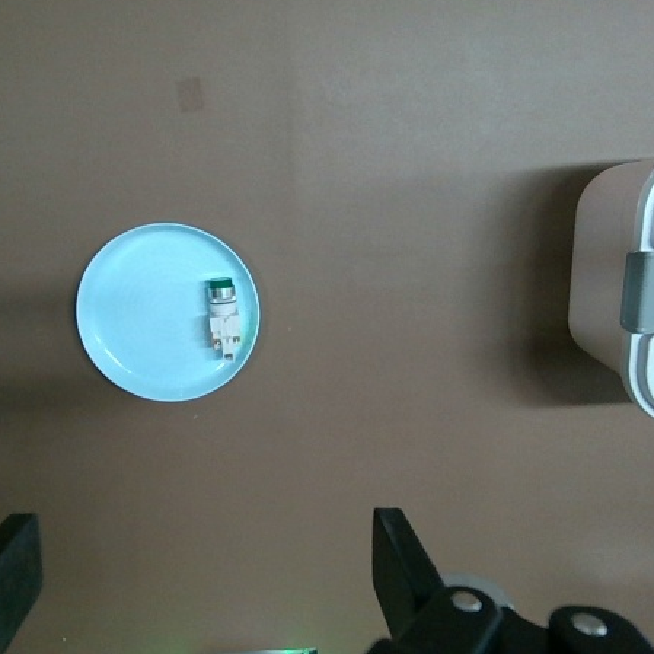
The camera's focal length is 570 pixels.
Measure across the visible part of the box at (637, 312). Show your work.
True span ≈ 20.6 cm
Endpoints: (637, 162), (637, 404)
Span in pixels = 404 − 162 = 242 px
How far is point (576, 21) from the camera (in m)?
0.531
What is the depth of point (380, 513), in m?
0.147
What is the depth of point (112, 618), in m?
0.664
